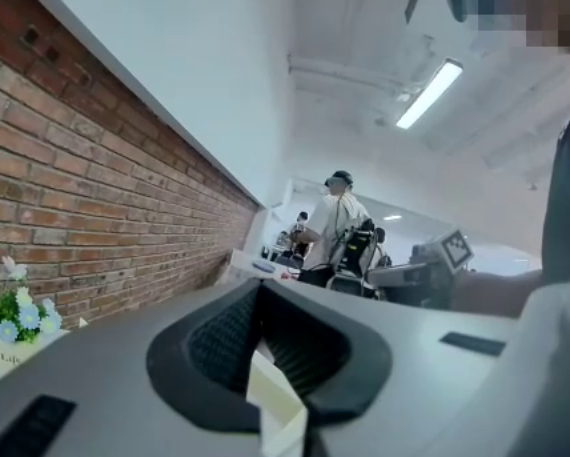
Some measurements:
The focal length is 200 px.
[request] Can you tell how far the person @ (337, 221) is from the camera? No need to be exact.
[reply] It's about 1.5 m away.
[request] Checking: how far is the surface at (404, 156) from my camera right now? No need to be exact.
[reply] About 3.4 m.
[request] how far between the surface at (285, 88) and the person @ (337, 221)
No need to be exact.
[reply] Straight line: 1.6 m.
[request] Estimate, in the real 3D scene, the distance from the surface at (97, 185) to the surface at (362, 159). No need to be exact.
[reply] About 3.7 m apart.
